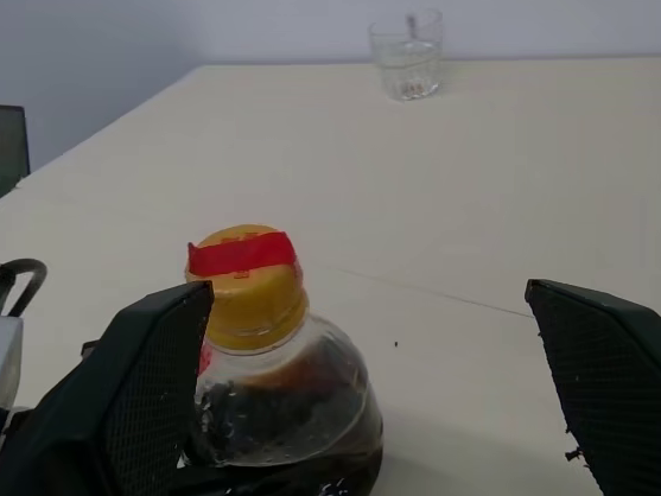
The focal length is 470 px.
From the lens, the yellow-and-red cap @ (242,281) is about 0.117m away.
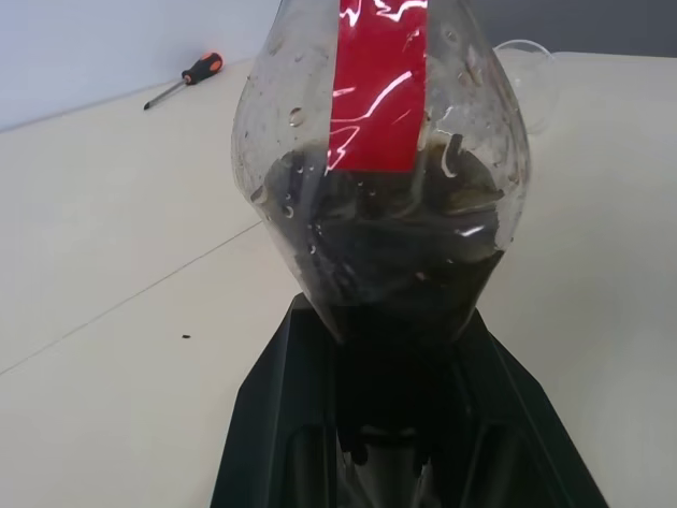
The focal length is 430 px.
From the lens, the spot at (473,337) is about 0.071m away.
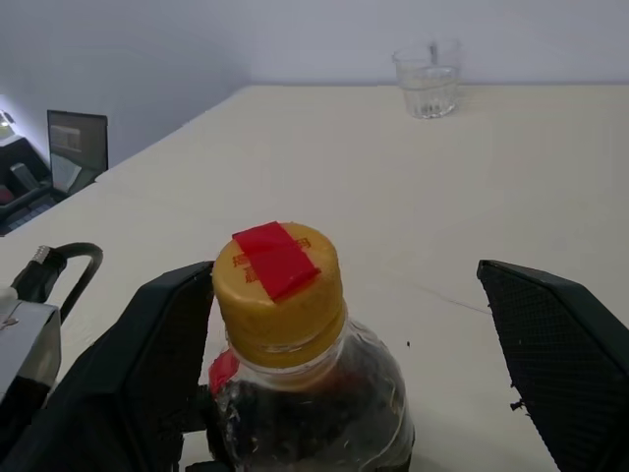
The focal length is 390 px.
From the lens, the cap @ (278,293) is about 0.075m away.
